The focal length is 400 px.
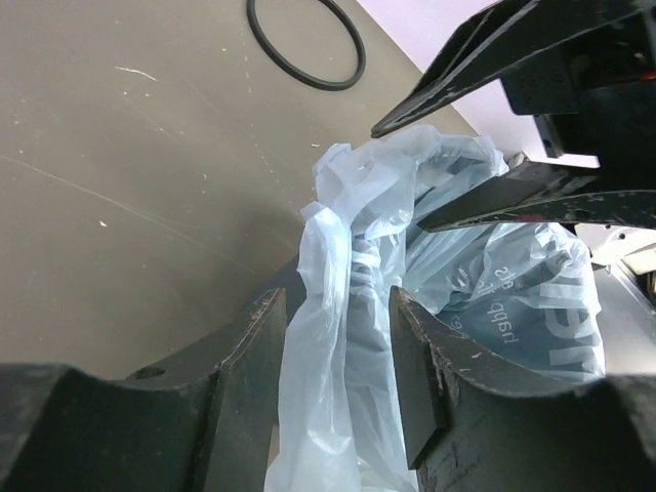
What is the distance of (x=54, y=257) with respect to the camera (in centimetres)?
33.1

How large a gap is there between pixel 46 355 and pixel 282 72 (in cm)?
42.6

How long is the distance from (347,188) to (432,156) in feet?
0.21

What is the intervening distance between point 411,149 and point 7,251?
0.32 metres

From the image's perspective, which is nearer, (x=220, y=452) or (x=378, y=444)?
(x=220, y=452)

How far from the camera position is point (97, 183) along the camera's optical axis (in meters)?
0.37

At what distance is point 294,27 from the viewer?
1.918 feet

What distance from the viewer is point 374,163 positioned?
0.706ft

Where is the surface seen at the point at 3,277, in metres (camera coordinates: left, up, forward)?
(0.258, -0.024, 0.309)

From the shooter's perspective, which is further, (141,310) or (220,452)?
(141,310)

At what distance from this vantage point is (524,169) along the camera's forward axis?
0.755ft

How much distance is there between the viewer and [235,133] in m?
0.47

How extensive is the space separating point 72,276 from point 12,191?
8.6cm

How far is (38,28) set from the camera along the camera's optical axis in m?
0.39

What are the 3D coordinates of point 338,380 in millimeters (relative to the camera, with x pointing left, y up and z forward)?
(-2, -60, 178)

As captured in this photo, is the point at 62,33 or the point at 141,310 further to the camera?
the point at 62,33

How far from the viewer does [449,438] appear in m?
0.07

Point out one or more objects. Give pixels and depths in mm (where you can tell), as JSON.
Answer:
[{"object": "thin black ring", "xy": [305, 46]}, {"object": "bag", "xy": [333, 338], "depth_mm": 173}]
